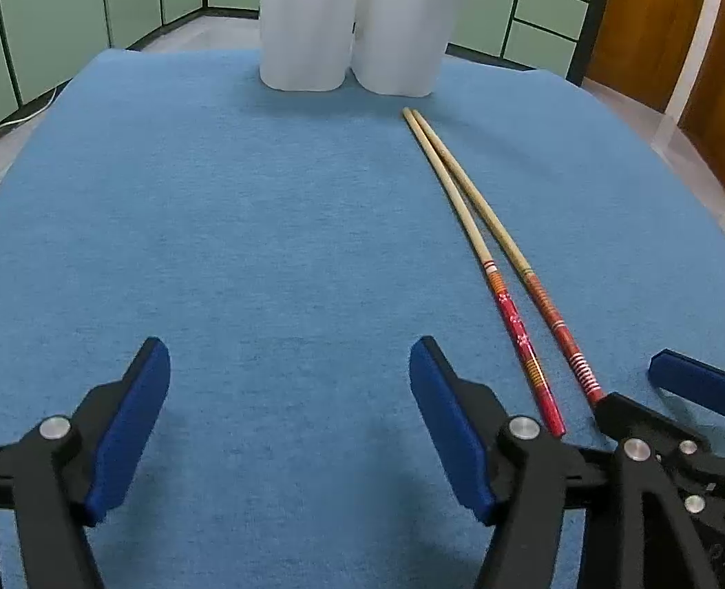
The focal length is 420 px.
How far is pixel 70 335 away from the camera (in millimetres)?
137

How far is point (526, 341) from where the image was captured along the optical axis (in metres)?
0.169

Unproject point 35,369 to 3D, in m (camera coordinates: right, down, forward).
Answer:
(-0.122, 0.034, 0.125)

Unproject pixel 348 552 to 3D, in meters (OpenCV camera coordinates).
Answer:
(-0.001, 0.080, 0.114)

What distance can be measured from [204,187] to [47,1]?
1.465 meters

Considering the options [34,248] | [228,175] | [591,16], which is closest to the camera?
[34,248]

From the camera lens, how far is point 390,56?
10.87 inches

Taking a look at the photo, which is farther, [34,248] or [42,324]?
[34,248]

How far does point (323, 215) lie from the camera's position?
20.3cm

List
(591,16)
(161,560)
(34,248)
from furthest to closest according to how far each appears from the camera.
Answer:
1. (591,16)
2. (34,248)
3. (161,560)

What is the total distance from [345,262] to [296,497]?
0.334 ft

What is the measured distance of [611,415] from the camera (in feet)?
0.472

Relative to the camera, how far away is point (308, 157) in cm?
23.2

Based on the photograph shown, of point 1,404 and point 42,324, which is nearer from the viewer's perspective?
point 1,404

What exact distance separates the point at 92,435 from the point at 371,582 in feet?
0.302

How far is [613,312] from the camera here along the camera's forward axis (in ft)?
0.642

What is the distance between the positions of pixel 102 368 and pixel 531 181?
0.260m

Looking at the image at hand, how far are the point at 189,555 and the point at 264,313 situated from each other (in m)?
0.096

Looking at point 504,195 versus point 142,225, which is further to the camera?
point 504,195

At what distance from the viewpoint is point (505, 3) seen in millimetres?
1619

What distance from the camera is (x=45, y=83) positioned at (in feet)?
3.411

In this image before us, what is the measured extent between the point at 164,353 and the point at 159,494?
4.8 centimetres

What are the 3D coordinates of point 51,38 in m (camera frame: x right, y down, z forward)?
(-1.050, -0.867, 0.963)
